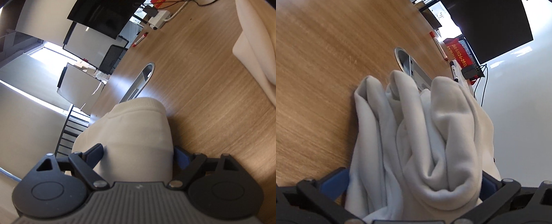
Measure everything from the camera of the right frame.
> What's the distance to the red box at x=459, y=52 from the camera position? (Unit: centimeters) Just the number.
111
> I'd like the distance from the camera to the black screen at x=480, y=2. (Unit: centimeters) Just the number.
129
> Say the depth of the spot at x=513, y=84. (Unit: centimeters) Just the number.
182
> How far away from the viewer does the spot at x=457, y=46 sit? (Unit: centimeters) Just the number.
112
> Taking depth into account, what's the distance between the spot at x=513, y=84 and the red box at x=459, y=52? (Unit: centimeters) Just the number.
107
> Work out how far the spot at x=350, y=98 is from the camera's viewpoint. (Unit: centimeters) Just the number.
18
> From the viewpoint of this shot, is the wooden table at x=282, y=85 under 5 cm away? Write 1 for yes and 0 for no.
0
